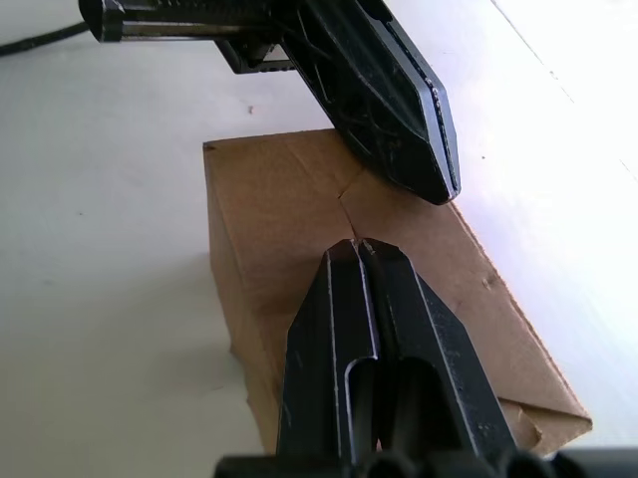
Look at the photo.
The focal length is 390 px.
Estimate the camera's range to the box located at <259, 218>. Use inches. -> Depth: 4.1 in.
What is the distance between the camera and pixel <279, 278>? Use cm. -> 9.7 cm.
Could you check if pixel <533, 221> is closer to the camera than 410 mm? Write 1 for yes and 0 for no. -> 1
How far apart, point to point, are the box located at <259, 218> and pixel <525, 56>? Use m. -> approx 0.278 m
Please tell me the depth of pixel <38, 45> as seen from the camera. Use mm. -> 196 mm, roughly.
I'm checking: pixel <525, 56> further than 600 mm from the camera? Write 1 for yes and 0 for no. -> 0
